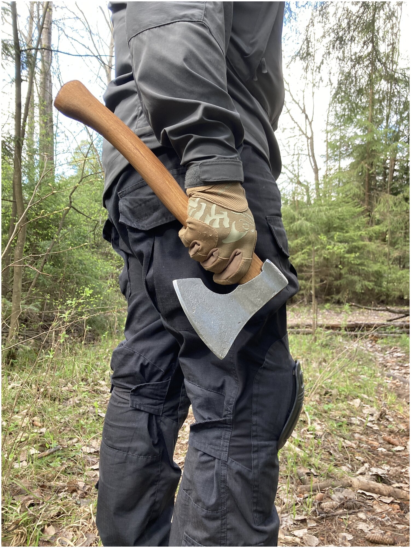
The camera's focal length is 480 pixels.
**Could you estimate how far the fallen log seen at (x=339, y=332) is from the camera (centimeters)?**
The camera is 353.6 cm from the fallen log seen at (x=339, y=332).

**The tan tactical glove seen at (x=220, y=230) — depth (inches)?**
I'd say 28.5 in.

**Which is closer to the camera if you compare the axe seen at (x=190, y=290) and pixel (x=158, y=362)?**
The axe seen at (x=190, y=290), by the look of it.

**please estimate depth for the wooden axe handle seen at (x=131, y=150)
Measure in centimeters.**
Maybe 79.1 cm.

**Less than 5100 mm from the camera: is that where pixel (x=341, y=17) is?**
Yes.

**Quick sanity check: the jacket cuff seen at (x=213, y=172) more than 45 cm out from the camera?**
Yes.

